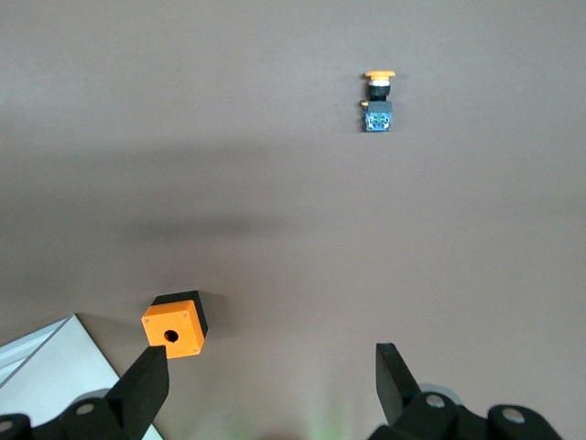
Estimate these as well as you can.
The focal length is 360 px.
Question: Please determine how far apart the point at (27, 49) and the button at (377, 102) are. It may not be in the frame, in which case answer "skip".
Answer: 0.476 metres

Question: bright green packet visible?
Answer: no

